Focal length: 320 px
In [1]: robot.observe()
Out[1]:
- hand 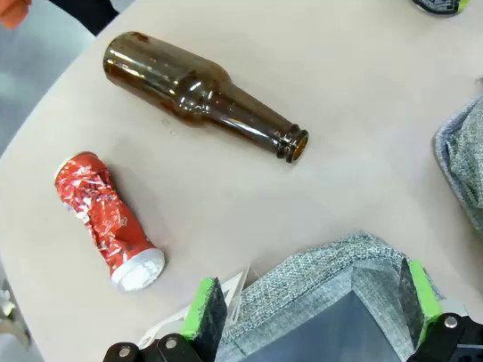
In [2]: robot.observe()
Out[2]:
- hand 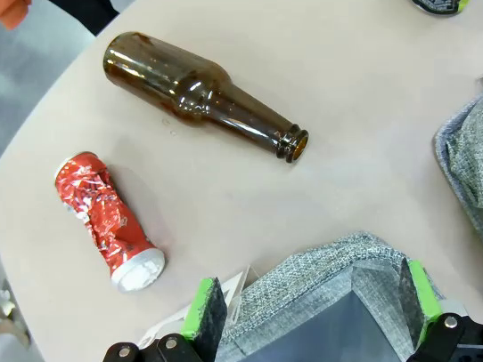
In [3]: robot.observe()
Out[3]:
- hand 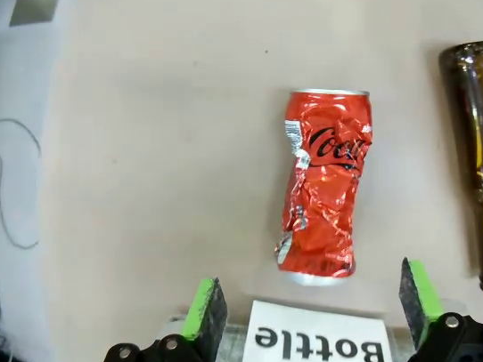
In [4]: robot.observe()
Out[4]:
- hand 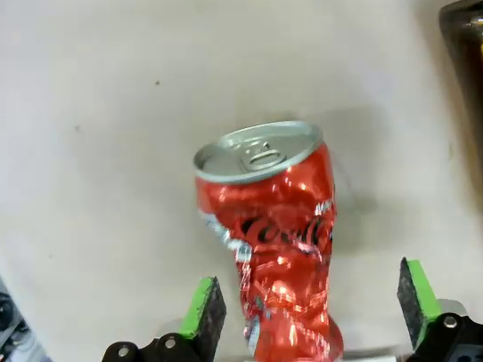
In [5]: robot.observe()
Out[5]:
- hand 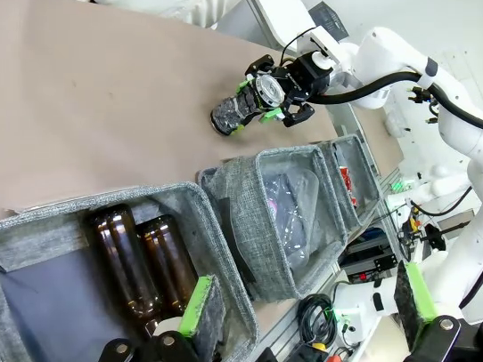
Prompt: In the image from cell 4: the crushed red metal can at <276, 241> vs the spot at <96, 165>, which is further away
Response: The spot at <96, 165>

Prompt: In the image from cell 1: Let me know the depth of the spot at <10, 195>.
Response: About 34.2 cm

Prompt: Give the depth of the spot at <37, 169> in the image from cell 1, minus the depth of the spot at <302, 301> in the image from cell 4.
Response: 19.7 cm

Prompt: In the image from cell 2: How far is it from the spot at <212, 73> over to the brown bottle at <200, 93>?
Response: About 1.8 cm

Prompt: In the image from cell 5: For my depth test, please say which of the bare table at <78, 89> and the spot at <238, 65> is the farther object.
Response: The spot at <238, 65>

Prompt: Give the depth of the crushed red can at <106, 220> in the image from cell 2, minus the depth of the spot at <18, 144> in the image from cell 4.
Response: 8.9 cm

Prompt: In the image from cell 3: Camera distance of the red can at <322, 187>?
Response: About 19.3 cm

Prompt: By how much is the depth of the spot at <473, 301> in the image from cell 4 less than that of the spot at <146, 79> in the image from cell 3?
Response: 5.5 cm

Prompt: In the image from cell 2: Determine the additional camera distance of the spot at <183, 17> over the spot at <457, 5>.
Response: About 9.2 cm

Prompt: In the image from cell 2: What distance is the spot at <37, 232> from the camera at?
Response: About 31.9 cm

